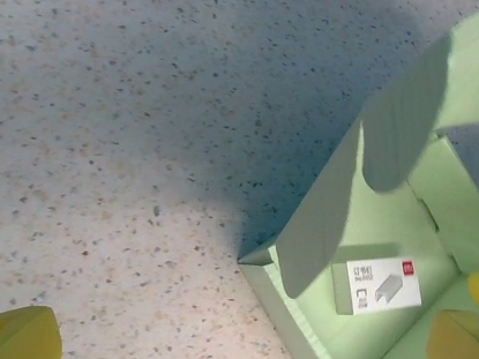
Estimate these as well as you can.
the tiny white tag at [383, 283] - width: 1.2 in
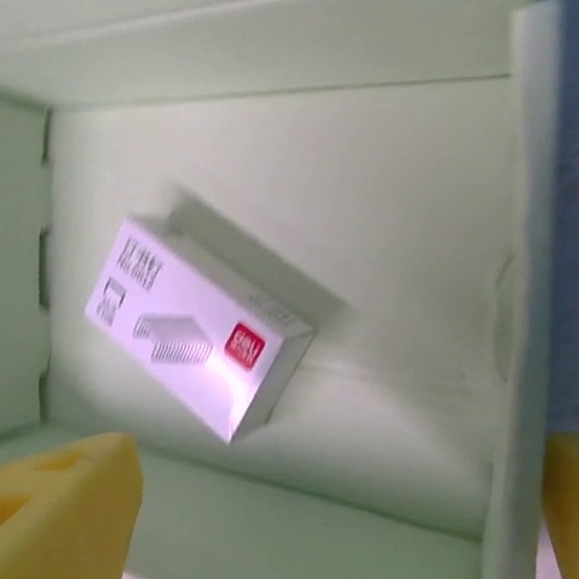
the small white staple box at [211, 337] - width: 1.2 in
